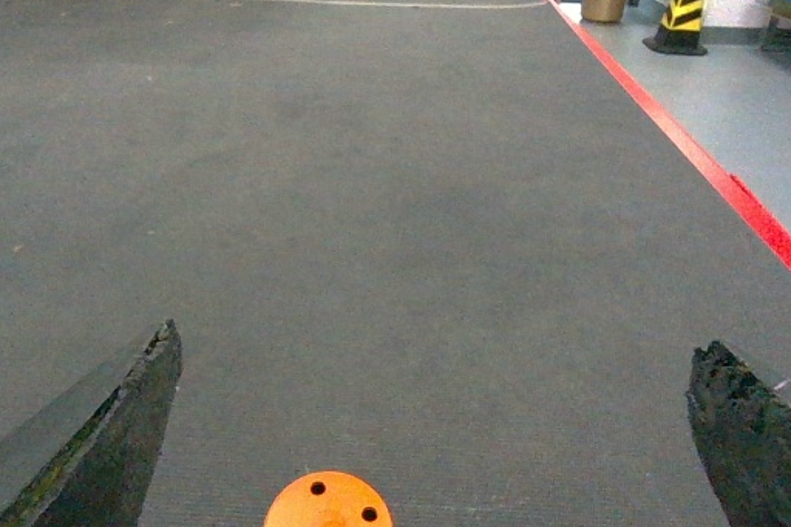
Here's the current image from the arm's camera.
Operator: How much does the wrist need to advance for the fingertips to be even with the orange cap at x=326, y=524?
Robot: 6.1 cm
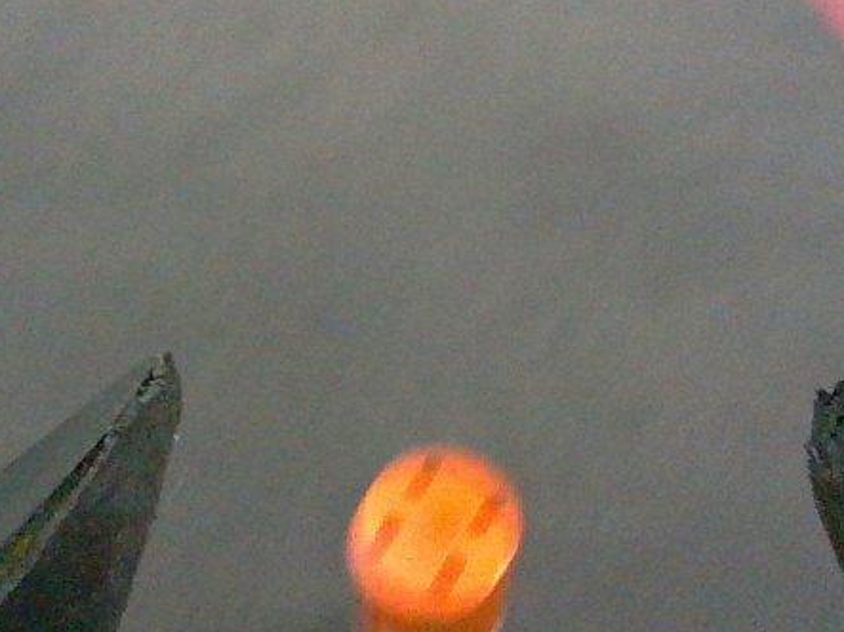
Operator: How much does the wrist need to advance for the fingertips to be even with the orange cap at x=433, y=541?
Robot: 5.3 cm
